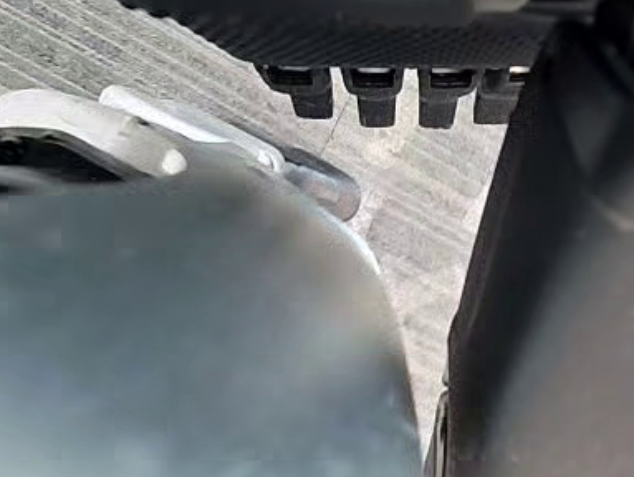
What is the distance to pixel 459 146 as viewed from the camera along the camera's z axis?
0.600 m

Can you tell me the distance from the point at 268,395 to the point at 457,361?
0.091ft

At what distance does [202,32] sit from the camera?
6.7 centimetres

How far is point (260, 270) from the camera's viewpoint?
90mm

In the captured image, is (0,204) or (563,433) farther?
(0,204)

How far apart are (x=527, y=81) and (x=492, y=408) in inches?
1.65

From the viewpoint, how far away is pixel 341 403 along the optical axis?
7.6cm

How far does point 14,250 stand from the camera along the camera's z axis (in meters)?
0.078

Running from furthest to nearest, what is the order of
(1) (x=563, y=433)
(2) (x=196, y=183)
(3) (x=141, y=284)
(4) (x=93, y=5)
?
(4) (x=93, y=5)
(2) (x=196, y=183)
(3) (x=141, y=284)
(1) (x=563, y=433)

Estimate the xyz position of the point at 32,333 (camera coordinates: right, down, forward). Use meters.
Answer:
(-0.035, 0.012, 0.069)

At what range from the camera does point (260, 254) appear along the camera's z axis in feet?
0.307

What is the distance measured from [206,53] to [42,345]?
0.590 metres

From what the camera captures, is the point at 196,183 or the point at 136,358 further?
the point at 196,183

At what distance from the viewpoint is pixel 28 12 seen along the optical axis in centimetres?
61.6

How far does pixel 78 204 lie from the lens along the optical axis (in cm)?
8.9

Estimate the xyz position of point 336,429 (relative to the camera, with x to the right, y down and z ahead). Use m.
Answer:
(0.003, 0.028, 0.073)

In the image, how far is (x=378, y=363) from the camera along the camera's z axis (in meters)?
0.088

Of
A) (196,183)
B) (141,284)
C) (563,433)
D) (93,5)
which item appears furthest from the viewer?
(93,5)

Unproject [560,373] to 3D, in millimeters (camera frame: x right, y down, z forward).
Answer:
(29, 16, 55)

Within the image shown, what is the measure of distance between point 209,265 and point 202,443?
0.031 m
